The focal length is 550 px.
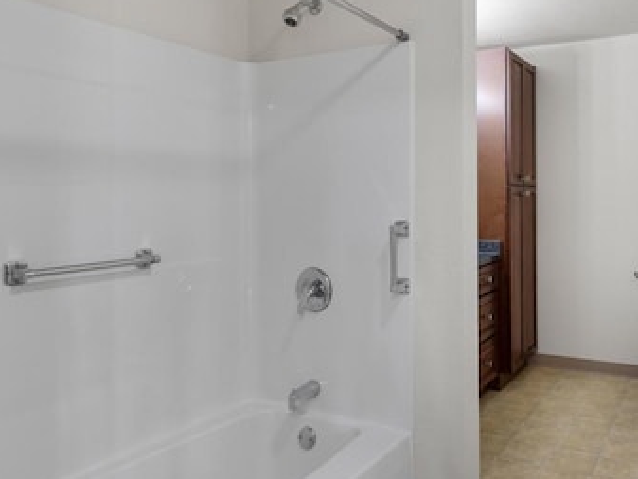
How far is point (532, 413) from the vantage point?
3061 millimetres

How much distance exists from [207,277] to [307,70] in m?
0.89

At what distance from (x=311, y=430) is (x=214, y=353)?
19.4 inches

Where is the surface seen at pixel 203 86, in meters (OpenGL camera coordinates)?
(-0.42, 0.60, -2.22)

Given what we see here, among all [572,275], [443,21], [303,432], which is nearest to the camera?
[443,21]

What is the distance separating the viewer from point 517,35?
3482 millimetres

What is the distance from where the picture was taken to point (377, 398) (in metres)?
2.05

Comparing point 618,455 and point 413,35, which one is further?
point 618,455

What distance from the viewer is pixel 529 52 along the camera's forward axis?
3772 mm

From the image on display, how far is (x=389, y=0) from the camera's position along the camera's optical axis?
6.36 ft

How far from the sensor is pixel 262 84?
7.60 feet

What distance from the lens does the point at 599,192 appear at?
3.55 metres

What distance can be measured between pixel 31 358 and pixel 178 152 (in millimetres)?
807

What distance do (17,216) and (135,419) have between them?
2.55ft

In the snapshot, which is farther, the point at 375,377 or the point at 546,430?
the point at 546,430

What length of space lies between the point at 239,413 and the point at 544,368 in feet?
8.11

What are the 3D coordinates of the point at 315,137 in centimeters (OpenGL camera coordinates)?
(0, 40, -216)

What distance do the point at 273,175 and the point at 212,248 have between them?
1.22ft

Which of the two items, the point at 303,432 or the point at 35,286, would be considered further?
the point at 303,432

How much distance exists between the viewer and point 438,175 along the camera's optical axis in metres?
1.86

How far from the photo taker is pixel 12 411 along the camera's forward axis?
1778mm

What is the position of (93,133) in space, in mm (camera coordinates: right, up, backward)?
(-691, 347, -1919)

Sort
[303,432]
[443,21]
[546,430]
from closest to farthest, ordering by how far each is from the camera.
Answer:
[443,21] < [303,432] < [546,430]
